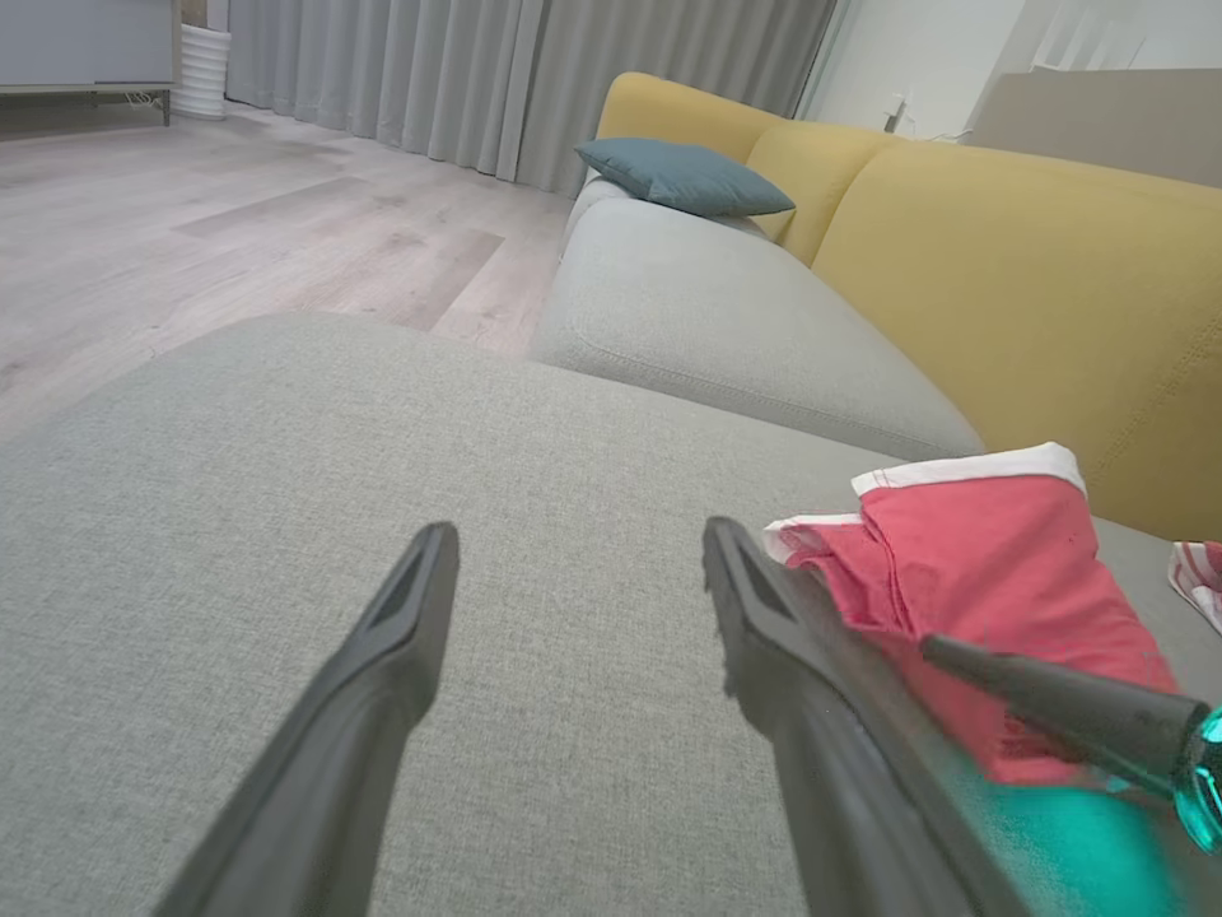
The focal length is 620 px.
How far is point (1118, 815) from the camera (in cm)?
22.1
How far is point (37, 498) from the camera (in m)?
0.256
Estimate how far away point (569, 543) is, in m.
0.298
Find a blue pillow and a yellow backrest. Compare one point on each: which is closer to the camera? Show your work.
Blue pillow: at (681, 176), depth: about 161.5 cm
Yellow backrest: at (1097, 293), depth: about 69.1 cm
Compare the depths: 69.1 < 161.5
Closer to the camera: yellow backrest
